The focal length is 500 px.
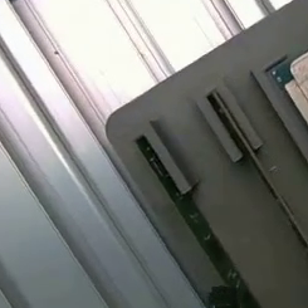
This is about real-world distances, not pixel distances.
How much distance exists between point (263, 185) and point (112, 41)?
0.10 metres

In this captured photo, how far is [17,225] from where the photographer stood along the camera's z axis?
10.11 inches

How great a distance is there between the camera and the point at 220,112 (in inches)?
8.36

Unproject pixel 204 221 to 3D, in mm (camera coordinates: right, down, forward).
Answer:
(24, 32, 232)

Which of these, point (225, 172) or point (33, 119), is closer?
point (225, 172)

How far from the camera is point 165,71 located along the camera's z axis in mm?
243

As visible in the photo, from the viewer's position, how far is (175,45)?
24.2cm

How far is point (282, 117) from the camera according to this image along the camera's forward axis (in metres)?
0.22

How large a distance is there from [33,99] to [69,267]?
0.273 ft

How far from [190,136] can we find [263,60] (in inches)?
1.94

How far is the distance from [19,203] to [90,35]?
88mm

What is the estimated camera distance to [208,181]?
0.771 feet

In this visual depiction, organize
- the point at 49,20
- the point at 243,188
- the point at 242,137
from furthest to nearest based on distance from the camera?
the point at 49,20
the point at 243,188
the point at 242,137

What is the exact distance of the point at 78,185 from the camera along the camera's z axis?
251 millimetres

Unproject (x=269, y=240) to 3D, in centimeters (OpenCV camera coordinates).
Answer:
(5.5, 4.1, 23.0)

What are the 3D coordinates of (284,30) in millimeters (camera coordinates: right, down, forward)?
(61, -59, 227)

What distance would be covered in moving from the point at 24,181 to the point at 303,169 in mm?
135

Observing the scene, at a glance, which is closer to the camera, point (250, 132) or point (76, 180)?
point (250, 132)

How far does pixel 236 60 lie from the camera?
231 millimetres

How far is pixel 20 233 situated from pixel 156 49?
11.1 centimetres

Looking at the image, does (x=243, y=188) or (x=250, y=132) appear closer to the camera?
(x=250, y=132)

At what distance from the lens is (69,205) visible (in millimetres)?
252

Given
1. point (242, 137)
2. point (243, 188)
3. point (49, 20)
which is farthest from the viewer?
point (49, 20)
